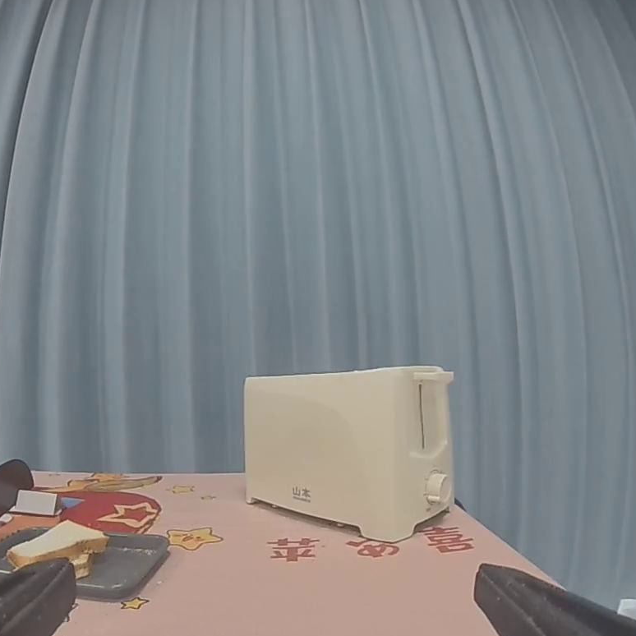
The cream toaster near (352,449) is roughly 5.8 inches across.
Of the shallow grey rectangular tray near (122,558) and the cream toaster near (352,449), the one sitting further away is the cream toaster.
